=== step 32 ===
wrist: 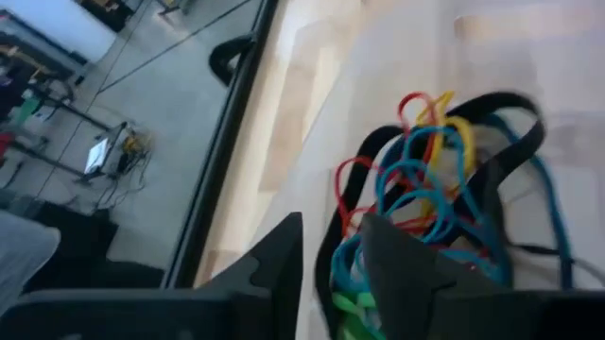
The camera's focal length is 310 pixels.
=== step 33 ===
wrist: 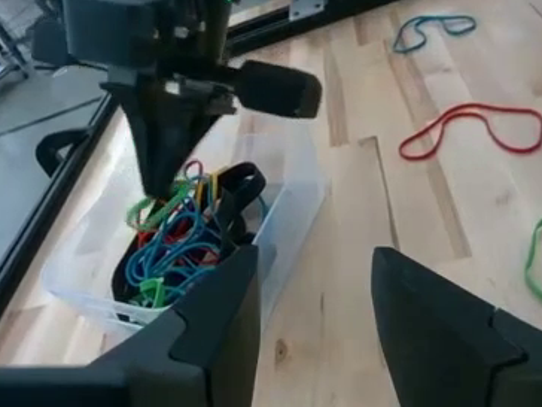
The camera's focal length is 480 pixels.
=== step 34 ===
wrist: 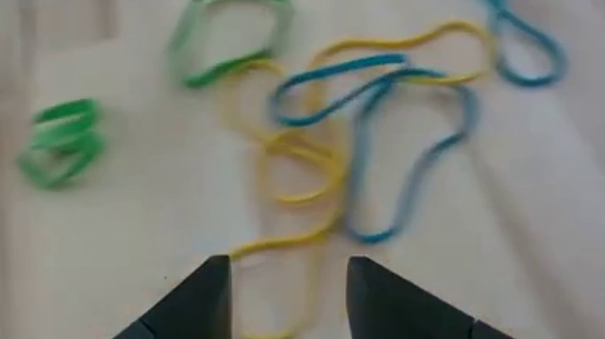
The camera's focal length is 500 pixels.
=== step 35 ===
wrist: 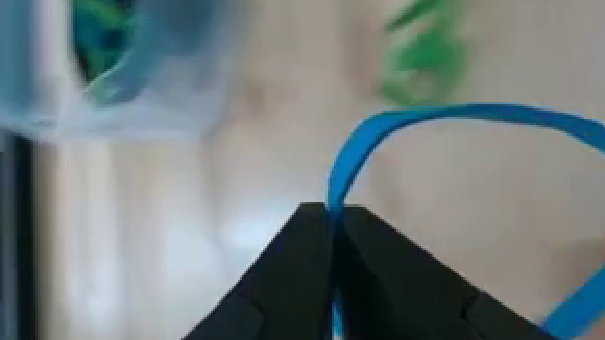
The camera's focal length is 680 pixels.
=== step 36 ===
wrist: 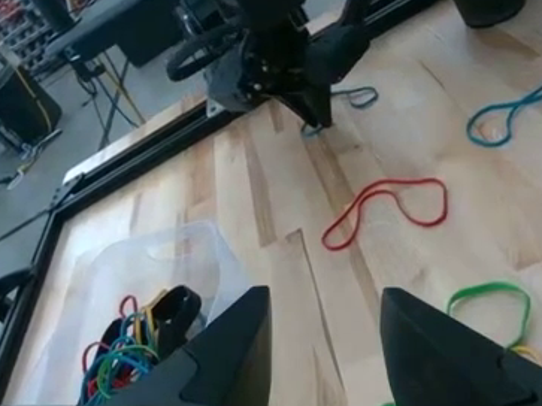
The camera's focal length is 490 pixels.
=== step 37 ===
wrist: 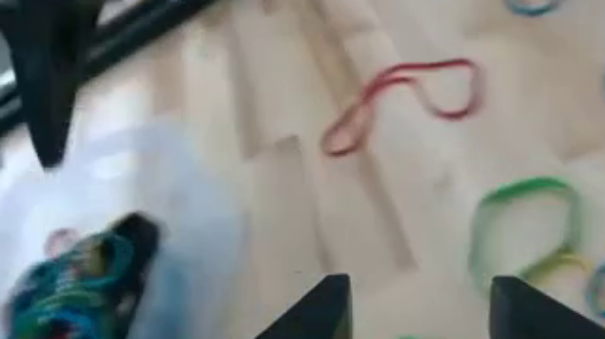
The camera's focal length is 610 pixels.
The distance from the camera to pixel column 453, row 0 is 0.43 m.
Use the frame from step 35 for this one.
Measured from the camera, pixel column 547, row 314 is 0.20 m away.
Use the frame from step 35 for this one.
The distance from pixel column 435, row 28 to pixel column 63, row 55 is 0.33 m.
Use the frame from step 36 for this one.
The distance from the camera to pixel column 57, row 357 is 0.50 m.
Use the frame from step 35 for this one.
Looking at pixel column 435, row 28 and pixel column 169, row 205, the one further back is pixel column 169, row 205.
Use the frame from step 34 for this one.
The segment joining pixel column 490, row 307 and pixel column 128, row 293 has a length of 0.13 m.
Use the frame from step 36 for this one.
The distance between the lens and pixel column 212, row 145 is 0.66 m.
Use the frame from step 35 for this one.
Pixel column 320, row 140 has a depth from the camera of 0.28 m.
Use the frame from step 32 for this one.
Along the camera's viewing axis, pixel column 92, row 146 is 3.09 m out.
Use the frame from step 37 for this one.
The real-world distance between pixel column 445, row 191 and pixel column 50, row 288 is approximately 0.23 m.
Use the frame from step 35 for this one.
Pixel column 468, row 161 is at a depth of 0.23 m.
